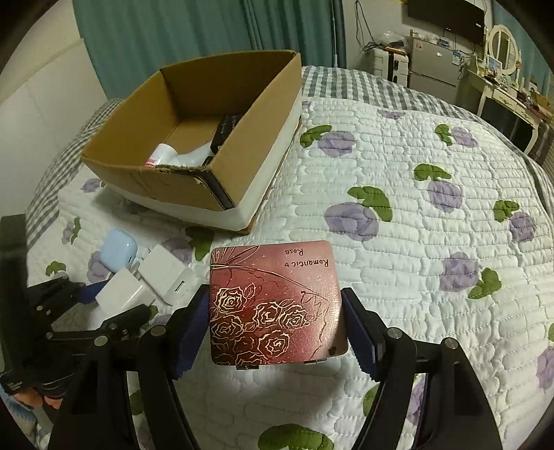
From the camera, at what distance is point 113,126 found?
0.637ft

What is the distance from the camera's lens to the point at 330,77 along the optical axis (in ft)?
1.030

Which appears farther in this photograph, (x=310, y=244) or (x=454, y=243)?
(x=454, y=243)

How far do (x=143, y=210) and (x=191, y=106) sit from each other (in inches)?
7.32

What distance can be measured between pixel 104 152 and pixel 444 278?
401mm

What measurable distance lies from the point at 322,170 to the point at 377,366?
20.1cm

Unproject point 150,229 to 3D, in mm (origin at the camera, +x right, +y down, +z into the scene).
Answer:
(-155, -4, 226)

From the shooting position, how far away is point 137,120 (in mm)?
228

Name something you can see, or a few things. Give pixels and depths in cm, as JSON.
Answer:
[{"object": "red tin", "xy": [277, 305], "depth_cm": 10.3}]

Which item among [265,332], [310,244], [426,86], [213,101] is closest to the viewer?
[265,332]

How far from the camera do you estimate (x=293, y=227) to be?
19.3cm

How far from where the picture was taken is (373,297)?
14.6 centimetres

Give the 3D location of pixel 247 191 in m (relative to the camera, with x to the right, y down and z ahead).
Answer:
(-0.024, -0.033, 0.167)

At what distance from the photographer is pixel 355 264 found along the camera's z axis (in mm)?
162

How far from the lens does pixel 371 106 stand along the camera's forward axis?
0.258m

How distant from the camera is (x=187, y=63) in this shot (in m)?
0.207

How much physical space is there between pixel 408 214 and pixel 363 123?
0.147m

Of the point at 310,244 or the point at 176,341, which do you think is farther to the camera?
the point at 310,244
